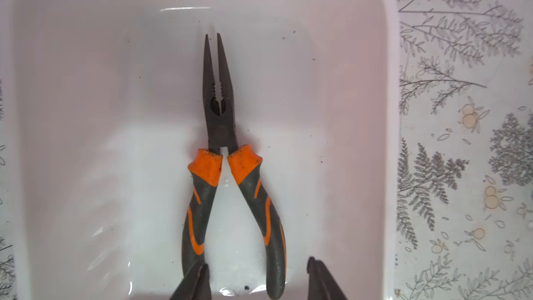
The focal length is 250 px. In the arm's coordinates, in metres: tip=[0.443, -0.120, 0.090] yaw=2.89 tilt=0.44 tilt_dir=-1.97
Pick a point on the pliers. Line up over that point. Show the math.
Pliers: at (243, 160)
Going straight down, the gripper lands at: (259, 211)
Error right in the image ≈ -0.010 m
Error up in the image ≈ 0.030 m
Image right, in the arm's axes = (cos(yaw), sin(yaw)) = (cos(2.89), sin(2.89)) = (-0.969, 0.249)
Image up, in the arm's axes = (-sin(yaw), cos(yaw)) = (-0.249, -0.969)
Move = error right × image right + error up × image up = -0.010 × (-0.969, 0.249) + 0.030 × (-0.249, -0.969) = (0.002, -0.032) m
Target = tip + move = (0.443, -0.120) + (0.002, -0.032) = (0.445, -0.152) m
Length of the move = √(0.002² + (-0.032)²) = 0.032 m
Lined up already (within 0.02 m)? 0.032 ≥ 0.02, so no
